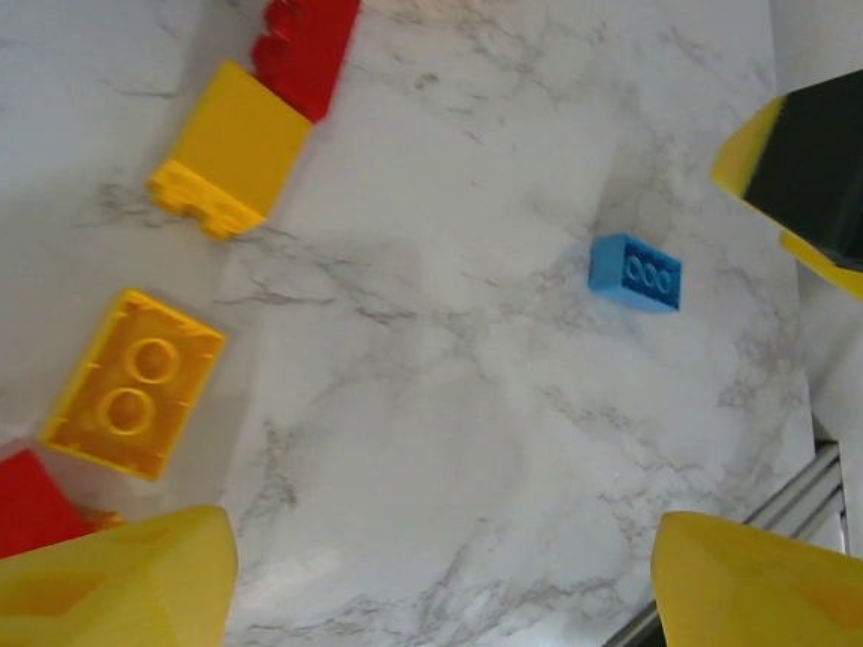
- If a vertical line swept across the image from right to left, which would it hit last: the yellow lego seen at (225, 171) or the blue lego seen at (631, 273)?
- The yellow lego
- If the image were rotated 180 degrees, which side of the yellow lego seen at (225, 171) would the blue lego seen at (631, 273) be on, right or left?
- Left
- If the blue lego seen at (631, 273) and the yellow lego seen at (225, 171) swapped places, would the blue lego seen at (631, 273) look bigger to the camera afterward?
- Yes
